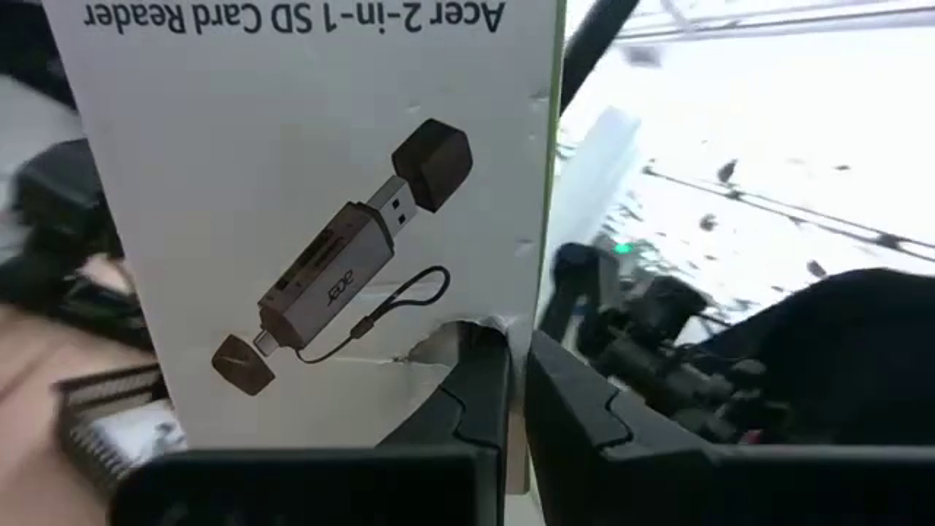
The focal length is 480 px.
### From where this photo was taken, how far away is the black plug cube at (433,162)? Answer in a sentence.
The distance from the camera to the black plug cube at (433,162) is 9.0 centimeters.

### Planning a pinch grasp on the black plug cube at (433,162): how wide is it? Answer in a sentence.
The black plug cube at (433,162) has a width of 1.4 centimeters.

